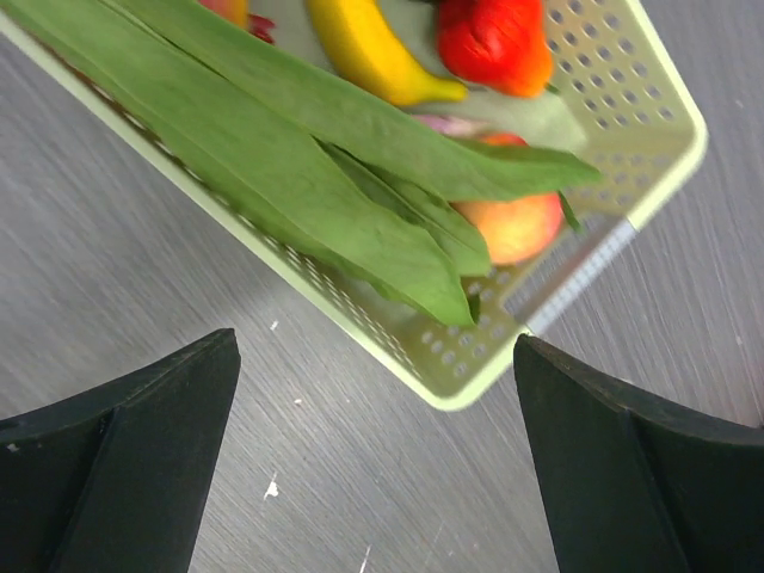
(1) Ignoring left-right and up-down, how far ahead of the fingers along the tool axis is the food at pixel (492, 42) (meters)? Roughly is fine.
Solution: About 0.17 m.
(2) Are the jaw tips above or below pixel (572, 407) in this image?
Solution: Above.
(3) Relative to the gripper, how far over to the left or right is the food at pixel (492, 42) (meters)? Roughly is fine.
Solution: 0.06 m to the right.
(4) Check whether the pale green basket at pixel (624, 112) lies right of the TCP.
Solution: Yep.
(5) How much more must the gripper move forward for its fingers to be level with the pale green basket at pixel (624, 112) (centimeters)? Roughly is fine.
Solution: About 17 cm.
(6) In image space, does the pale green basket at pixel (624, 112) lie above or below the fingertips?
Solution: Above.
